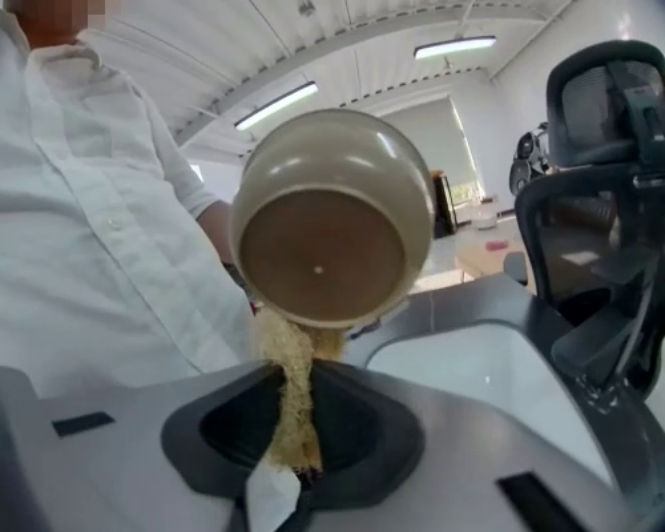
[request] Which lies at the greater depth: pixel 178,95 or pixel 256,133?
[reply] pixel 256,133
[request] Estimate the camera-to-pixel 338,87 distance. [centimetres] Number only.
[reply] 244
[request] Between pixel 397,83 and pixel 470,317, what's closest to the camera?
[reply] pixel 470,317
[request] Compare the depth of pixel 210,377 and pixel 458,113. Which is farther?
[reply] pixel 458,113
